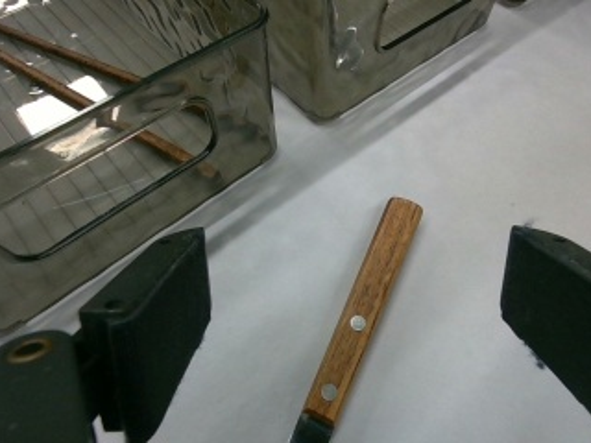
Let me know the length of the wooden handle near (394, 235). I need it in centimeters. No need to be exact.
Tip to tip, the wooden handle near (394, 235) measures about 10 cm.
